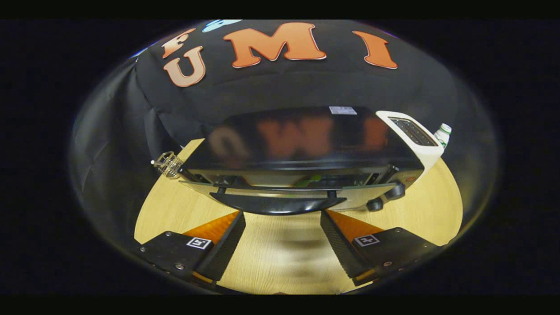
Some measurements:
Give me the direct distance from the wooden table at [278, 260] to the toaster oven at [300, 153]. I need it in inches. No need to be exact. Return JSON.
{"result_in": 9}
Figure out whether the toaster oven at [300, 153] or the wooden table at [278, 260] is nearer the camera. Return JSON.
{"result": "toaster oven"}
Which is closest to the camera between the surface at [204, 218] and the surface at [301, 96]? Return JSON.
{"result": "surface at [204, 218]"}
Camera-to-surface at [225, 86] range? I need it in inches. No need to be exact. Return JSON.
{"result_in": 19}
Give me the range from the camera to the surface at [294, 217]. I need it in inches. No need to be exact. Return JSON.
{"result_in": 12}
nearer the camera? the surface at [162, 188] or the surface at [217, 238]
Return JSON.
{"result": "surface at [217, 238]"}
